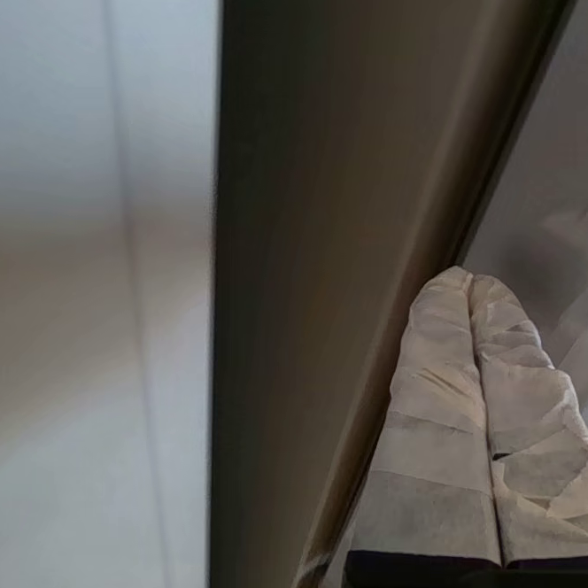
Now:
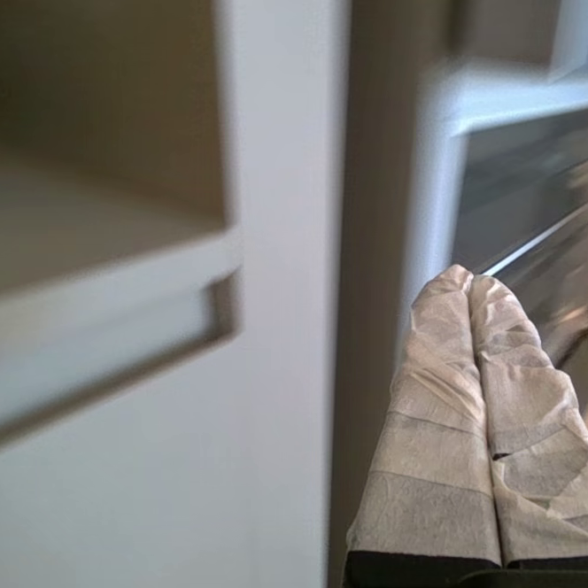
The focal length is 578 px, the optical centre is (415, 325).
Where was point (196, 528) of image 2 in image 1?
out of view
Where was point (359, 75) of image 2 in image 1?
out of view
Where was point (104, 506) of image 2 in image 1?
out of view
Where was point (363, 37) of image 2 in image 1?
out of view
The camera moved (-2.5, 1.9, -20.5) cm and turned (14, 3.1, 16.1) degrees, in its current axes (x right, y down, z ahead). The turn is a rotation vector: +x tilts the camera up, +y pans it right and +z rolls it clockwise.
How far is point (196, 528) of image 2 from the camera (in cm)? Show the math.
Match in image 1: out of view, so can't triangulate
Depth by eye ≈ 28.2 cm
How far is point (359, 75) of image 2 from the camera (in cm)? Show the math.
Match in image 1: out of view, so can't triangulate
Depth by eye ≈ 27.2 cm
